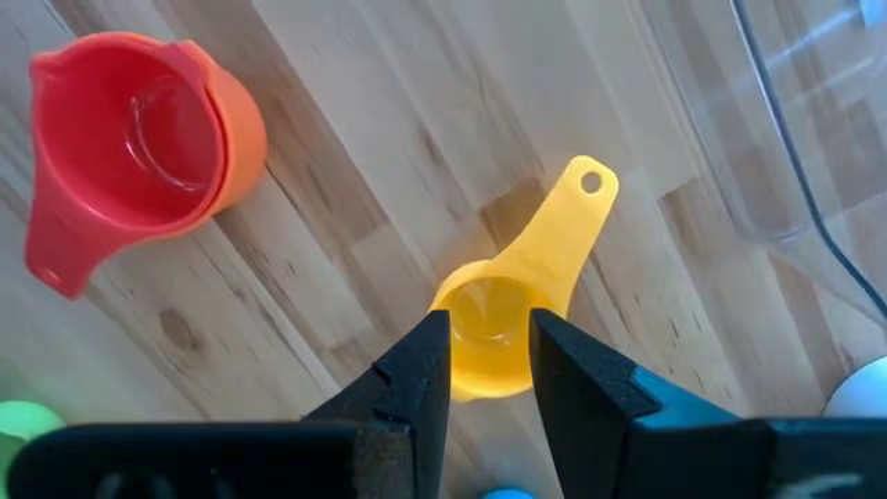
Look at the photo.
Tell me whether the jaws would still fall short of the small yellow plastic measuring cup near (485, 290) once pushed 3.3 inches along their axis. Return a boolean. True
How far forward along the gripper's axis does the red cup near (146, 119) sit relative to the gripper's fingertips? 5.6 inches.
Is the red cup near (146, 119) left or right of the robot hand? Left.
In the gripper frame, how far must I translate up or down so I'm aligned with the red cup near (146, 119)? Up by 1.5 inches.
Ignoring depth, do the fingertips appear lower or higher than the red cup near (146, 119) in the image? Lower.
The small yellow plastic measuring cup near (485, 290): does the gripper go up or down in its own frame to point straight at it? Down.
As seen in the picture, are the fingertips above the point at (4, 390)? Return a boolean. True.
